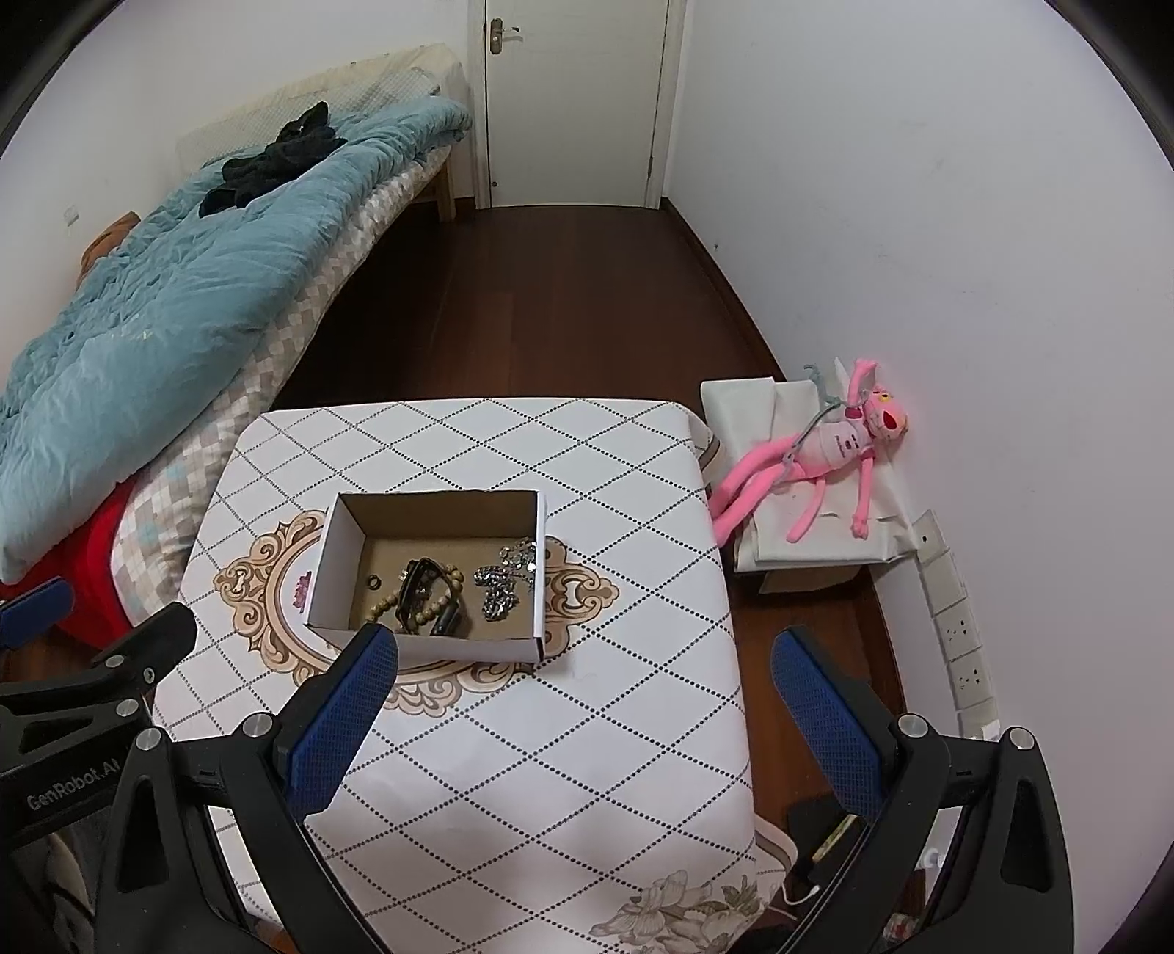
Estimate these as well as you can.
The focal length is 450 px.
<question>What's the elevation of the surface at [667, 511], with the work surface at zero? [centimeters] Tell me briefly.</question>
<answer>Its height is 0 centimeters.</answer>
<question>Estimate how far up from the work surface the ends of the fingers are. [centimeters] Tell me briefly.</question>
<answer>The drop is 23 centimeters.</answer>
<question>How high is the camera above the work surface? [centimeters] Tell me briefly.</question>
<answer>It's 36 centimeters up.</answer>
